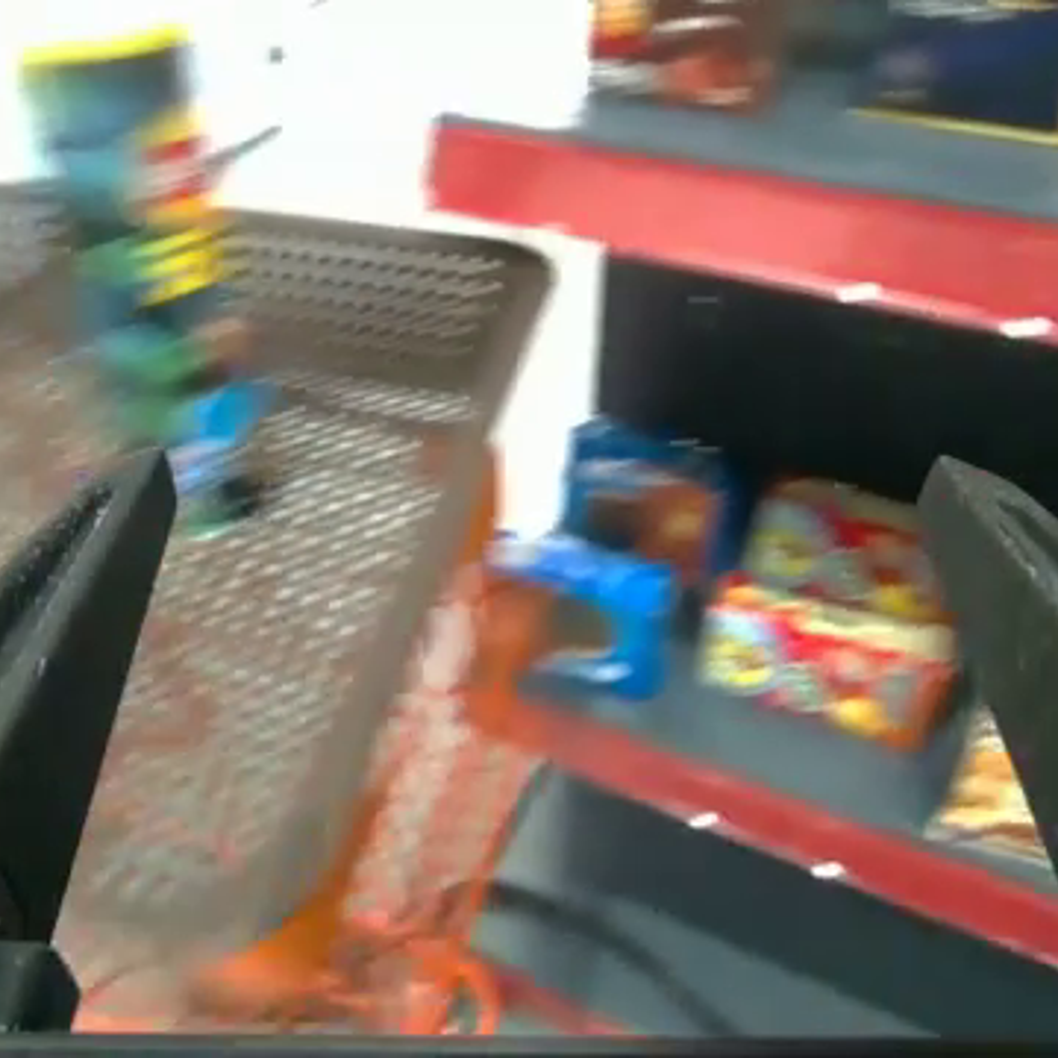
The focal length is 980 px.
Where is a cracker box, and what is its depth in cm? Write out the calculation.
Position in the image: (853, 665)
Edge pixels: (702, 633), (945, 692)
Size in the image = √((945 - 702)² + (692 - 633)²) = 250 px
Actual size ≈ 15.8 cm
Depth = focal length × actual size / size in the image = 980 × 15.8 / 250 = 61.9 cm
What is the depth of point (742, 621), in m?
0.663
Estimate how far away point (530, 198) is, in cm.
44.0
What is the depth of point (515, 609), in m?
0.707
